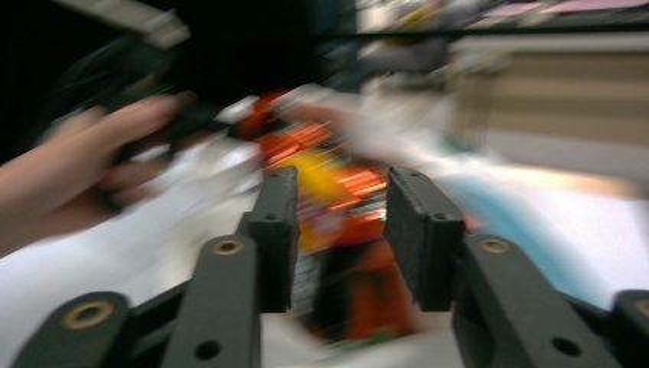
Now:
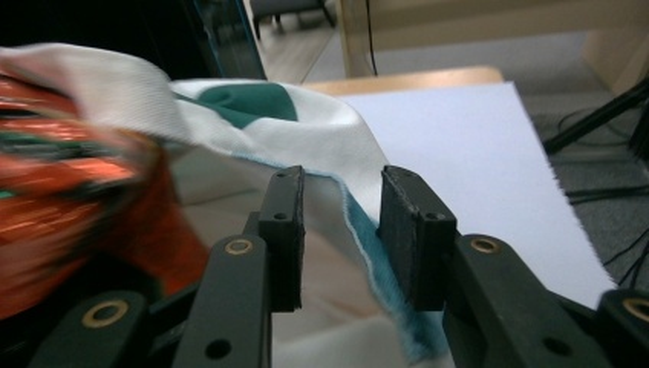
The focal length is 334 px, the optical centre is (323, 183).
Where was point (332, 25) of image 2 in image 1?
[440, 92]
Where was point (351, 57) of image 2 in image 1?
[458, 130]
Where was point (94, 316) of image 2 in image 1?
on the gripper
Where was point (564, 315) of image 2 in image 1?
on the gripper
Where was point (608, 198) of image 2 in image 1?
out of view
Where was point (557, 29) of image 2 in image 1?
out of view
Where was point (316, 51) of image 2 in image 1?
[419, 113]
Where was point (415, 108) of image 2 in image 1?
[546, 202]
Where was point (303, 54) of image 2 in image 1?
[406, 113]
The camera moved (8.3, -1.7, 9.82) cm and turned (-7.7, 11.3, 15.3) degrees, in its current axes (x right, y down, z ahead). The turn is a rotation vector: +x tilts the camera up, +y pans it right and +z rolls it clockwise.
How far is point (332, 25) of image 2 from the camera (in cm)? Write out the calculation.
Match in image 1: (440, 92)
Lens distortion: small
Without the rotation = (440, 92) rotated by (7.7, -11.3, -15.3) degrees = (341, 27)
Parallax in x = 341 - 332 = 9 px, too small to triangulate
Depth by eye ~ 310.6 cm
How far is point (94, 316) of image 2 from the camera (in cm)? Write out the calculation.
Match in image 1: it moves with the camera, so can't triangulate
Depth by eye ~ 5.3 cm
